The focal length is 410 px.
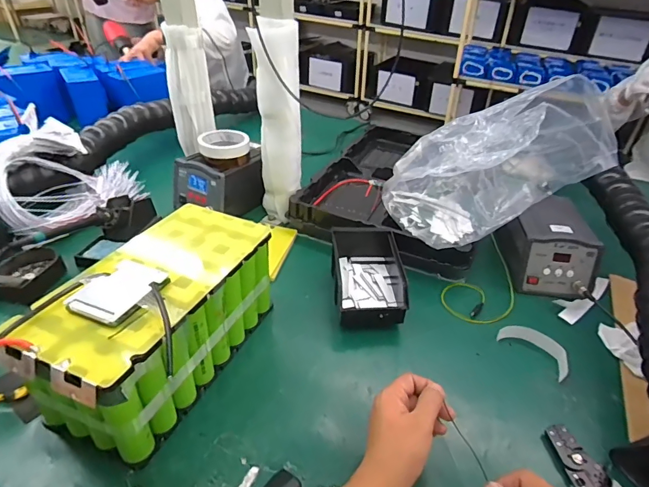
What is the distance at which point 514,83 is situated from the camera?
76.29 inches

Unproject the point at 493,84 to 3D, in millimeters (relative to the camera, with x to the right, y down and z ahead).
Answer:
(835, -783, 1978)

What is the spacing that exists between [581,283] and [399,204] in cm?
33.8

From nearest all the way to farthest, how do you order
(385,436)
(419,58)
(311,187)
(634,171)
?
1. (385,436)
2. (311,187)
3. (634,171)
4. (419,58)

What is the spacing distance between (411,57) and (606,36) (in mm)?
1110

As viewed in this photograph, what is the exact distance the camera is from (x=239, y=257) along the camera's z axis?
20.38 inches

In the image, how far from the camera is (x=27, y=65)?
118.3 cm

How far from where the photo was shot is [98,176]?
864 millimetres

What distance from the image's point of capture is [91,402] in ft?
1.240

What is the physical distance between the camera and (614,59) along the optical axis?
2.036 m

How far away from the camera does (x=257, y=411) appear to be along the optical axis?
0.501 metres

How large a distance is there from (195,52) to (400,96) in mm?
2237

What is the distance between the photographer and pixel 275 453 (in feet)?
1.508

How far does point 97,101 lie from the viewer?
114.8 cm

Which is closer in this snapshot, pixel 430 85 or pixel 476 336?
pixel 476 336

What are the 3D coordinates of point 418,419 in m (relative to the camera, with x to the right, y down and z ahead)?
(0.090, 0.167, 0.387)

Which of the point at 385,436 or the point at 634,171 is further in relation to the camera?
the point at 634,171

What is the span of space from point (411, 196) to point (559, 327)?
0.341 metres

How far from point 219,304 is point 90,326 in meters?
0.129

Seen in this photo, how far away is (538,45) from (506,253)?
6.771 ft

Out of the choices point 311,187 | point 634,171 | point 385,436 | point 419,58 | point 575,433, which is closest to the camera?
point 385,436

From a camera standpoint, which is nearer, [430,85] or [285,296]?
[285,296]

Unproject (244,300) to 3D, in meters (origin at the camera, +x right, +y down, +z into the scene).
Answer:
(-0.104, 0.075, 0.559)
